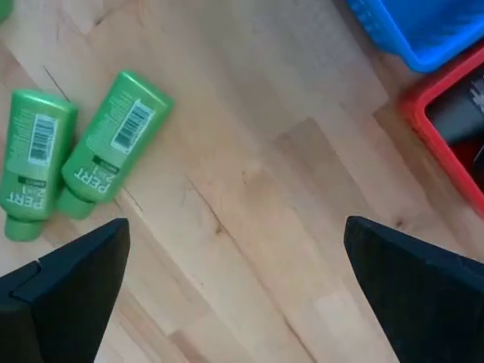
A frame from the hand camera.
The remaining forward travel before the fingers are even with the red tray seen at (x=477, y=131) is 3.1 in.
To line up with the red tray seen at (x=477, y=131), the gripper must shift right.
